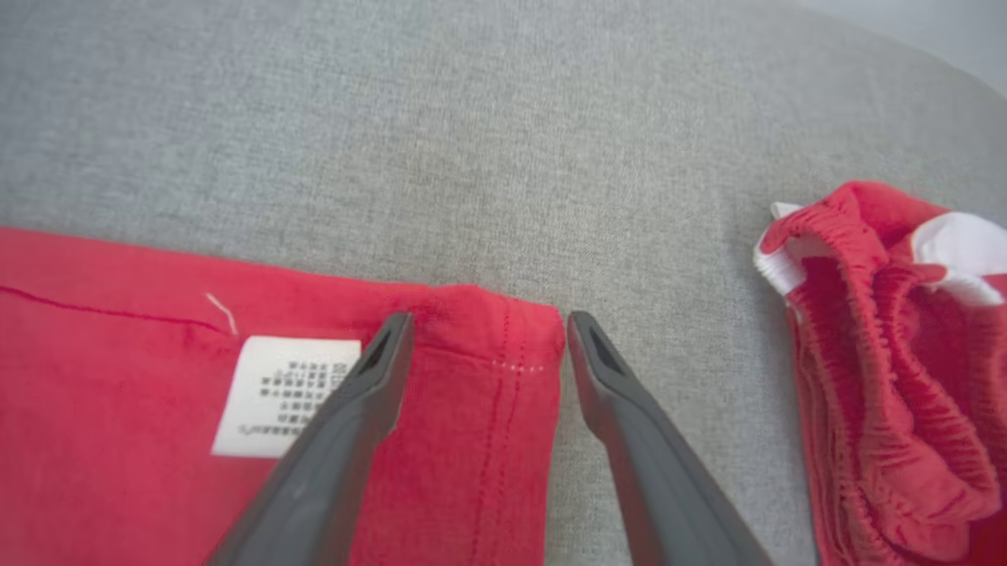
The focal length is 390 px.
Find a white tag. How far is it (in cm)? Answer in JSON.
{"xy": [292, 370], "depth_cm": 9.6}
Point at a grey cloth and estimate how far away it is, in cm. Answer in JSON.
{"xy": [544, 150], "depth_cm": 13.4}
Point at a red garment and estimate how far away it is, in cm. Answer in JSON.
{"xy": [120, 347], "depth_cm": 9.4}
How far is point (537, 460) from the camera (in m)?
0.11
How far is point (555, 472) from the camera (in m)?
0.11
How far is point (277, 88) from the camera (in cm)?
12.1
